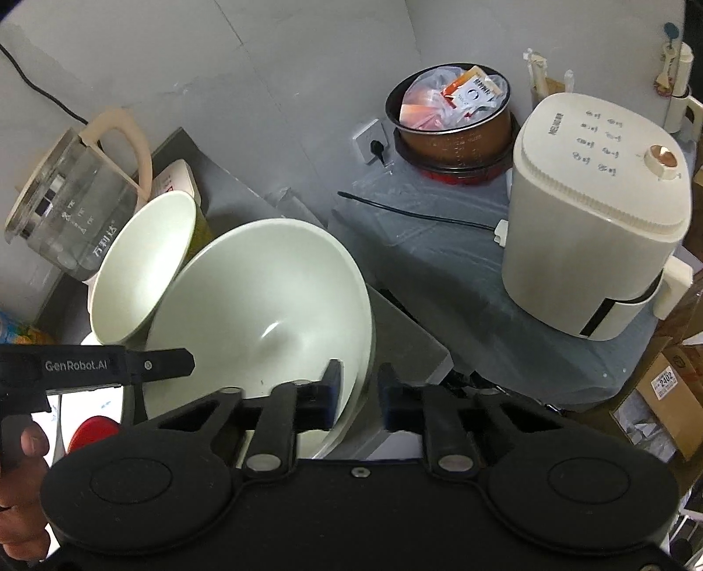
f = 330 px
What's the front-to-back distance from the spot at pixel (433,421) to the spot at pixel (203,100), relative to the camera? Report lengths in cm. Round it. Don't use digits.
Thirty-four centimetres.
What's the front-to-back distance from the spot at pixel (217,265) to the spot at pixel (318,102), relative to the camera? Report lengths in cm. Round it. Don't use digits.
Thirty-seven centimetres.
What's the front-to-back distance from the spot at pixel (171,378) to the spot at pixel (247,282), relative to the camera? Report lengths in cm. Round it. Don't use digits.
Four centimetres.
